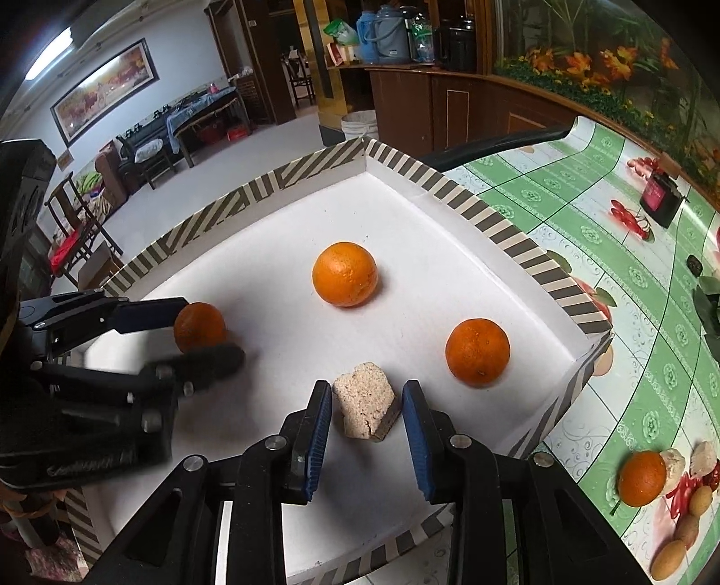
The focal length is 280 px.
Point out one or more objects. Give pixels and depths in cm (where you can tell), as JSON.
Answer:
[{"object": "dark orange", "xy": [199, 326], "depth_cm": 12.9}, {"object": "beige crumbly chunk", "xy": [366, 411], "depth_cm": 10.8}, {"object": "green fruit-print tablecloth", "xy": [630, 279]}, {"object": "dark red box", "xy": [659, 200]}]

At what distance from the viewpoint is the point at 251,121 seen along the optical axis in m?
2.788

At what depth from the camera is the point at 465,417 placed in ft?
0.388

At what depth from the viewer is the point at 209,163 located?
2437 mm

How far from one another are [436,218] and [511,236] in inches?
2.37

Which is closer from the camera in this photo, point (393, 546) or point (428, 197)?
point (393, 546)

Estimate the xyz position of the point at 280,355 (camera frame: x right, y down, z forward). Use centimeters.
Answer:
(-4.4, 1.9, 14.4)

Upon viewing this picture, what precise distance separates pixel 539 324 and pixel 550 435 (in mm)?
63

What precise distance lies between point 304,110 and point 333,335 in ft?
13.472

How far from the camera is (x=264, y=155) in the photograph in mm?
2172

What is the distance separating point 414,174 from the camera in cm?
17.4

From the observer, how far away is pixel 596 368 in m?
0.120

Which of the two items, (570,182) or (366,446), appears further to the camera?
(570,182)

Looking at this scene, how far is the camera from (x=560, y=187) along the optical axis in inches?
8.40

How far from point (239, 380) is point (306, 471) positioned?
0.087 metres

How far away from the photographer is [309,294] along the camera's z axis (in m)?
0.162

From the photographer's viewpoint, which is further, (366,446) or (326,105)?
(326,105)

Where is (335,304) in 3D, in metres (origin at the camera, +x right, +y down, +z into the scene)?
(-0.014, -0.008, 0.145)
